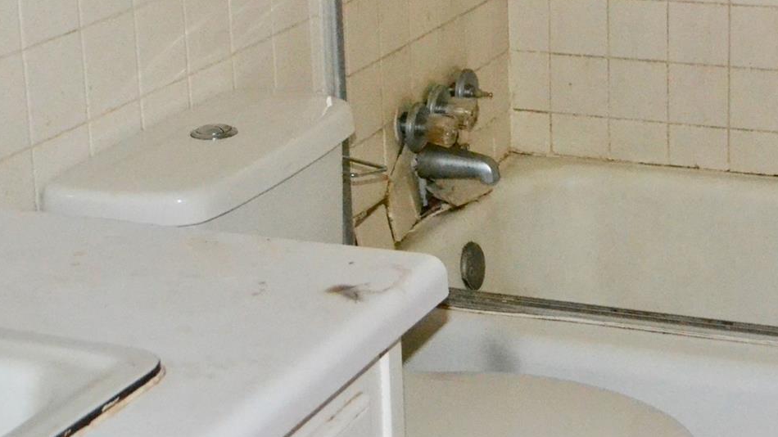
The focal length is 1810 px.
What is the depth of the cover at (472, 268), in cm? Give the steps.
Endpoints: (472, 241), (472, 290)
True size ~ 8.2 cm
Size in the image = 290 - 241 = 49 px
Distance from the camera = focal length * true size / size in the image = 1810 * 8.2 / 49 = 302.9 cm
